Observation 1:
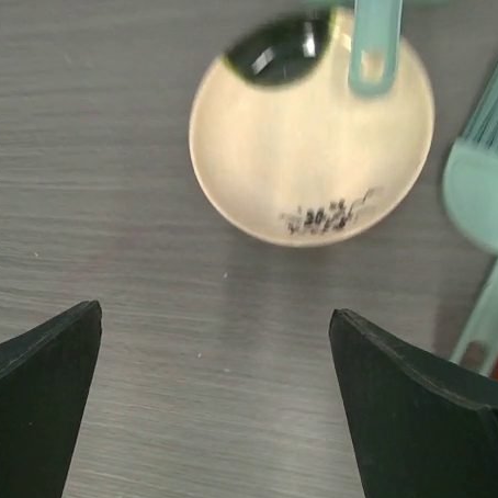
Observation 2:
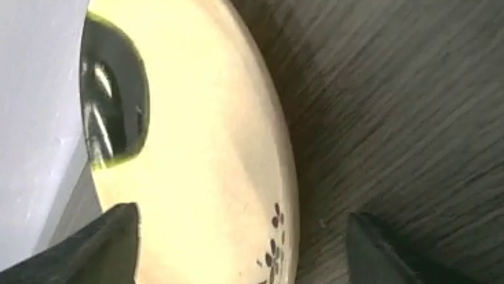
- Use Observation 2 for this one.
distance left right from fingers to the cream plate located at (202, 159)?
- Should be 0.6 in to the left.
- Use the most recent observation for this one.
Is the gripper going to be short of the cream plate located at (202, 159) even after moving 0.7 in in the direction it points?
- Yes.
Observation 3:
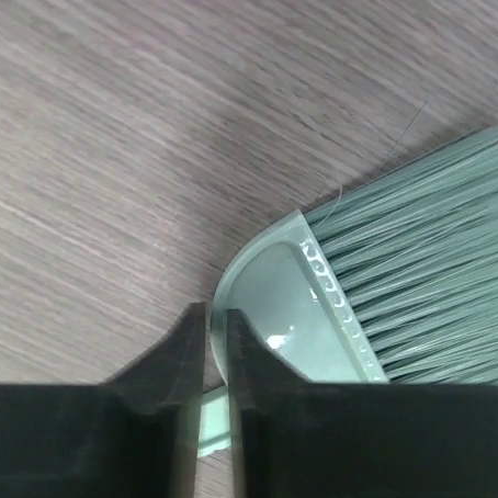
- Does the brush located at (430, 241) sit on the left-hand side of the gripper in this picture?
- No.
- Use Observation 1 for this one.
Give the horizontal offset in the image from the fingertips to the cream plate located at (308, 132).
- Approximately 2.3 in to the right.
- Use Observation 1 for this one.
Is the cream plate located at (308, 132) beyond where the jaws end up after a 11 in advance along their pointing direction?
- No.
